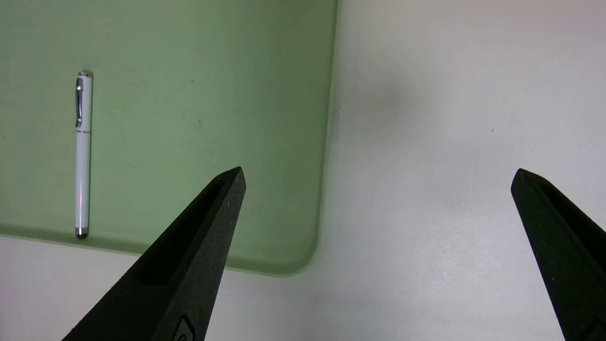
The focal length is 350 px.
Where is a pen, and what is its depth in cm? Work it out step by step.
Location: (83, 155)
Opposite edges: (80, 238), (84, 71)
Span in the image = sqrt((84 - 80)^2 + (238 - 71)^2) = 167 px
Real span: about 14.0 cm
Depth = focal length * real span / span in the image = 350 * 14.0 / 167 = 29.3 cm
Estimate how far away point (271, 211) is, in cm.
28.5
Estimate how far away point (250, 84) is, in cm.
27.7
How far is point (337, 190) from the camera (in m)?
0.279
